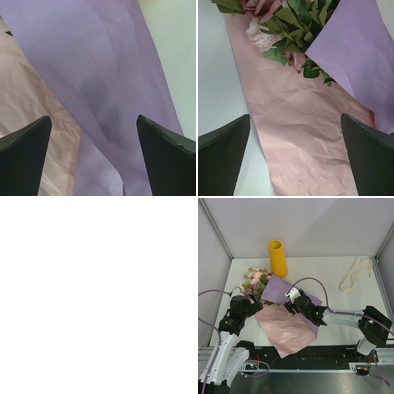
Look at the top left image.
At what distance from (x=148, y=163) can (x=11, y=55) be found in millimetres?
249

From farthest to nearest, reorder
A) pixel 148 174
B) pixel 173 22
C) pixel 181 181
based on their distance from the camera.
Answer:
pixel 173 22 > pixel 148 174 > pixel 181 181

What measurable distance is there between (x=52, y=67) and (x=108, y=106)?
7.7 cm

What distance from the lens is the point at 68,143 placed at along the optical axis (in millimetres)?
249

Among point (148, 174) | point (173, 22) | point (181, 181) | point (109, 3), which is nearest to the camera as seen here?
point (181, 181)

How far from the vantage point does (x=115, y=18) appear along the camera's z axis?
0.749 ft

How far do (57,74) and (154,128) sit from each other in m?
0.121

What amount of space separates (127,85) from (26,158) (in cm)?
15.4

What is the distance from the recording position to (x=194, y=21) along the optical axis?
357 mm

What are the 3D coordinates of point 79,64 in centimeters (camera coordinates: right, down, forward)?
(-2.1, -3.7, 19.7)

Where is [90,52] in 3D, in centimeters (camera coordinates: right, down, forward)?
(-0.9, -5.3, 20.4)

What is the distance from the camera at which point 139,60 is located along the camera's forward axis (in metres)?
0.234

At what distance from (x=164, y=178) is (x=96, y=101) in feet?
0.387

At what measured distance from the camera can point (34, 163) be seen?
10.9 cm

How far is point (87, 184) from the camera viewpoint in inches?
9.51

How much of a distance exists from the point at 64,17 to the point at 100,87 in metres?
0.091

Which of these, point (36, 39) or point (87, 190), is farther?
point (87, 190)

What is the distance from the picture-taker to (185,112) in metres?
0.287

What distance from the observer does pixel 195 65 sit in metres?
0.317

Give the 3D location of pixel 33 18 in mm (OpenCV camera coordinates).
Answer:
(-72, -88, 190)

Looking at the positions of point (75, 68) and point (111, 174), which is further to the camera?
point (111, 174)

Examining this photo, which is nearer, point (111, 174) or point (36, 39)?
point (36, 39)

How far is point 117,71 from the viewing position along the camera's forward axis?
21.3 centimetres
